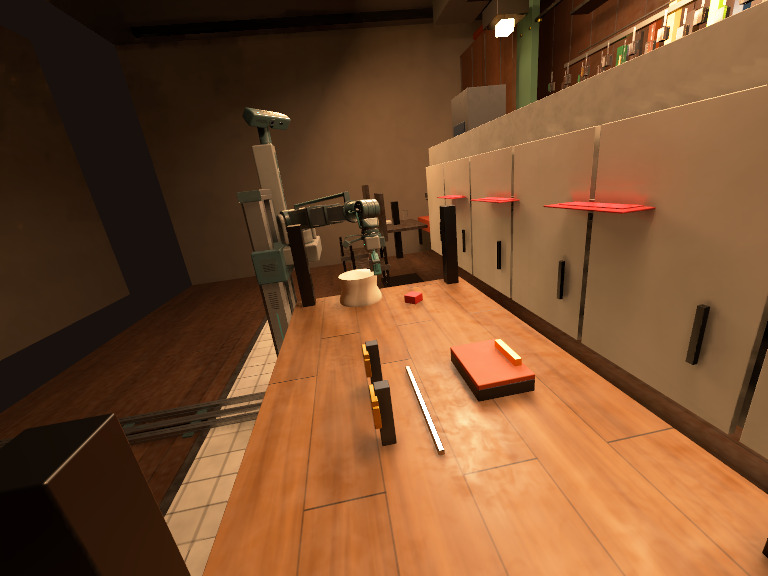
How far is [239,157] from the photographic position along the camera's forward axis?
493.7 cm

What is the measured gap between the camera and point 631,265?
42.10 inches

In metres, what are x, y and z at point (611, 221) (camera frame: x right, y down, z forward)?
(0.811, -0.237, 1.121)

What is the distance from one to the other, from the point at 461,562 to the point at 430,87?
19.312 ft

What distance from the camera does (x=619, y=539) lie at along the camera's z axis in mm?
374

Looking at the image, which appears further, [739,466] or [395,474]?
[739,466]

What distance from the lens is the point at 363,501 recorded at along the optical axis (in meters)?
0.455

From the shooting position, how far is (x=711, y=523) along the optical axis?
0.379 m

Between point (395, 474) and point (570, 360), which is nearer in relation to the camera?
point (395, 474)

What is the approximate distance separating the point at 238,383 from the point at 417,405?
81.52 inches

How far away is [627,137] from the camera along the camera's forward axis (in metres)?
1.013

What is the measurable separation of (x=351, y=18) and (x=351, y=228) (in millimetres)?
2866

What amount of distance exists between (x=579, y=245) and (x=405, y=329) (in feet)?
2.821

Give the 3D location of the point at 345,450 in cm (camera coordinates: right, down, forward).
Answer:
(-6.7, 28.3, 54.8)

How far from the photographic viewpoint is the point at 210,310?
4005 mm

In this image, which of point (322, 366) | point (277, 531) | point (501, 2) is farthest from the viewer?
point (501, 2)

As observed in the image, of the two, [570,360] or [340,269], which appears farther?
[340,269]

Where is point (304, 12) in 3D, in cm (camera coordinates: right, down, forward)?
(-103.1, -357.4, 408.3)

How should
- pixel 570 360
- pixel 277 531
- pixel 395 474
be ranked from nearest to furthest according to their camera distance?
pixel 277 531, pixel 395 474, pixel 570 360

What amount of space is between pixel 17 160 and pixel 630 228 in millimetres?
6001

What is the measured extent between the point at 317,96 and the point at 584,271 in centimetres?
493.0

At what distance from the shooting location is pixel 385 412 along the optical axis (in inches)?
20.72

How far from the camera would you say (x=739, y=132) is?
2.414 feet
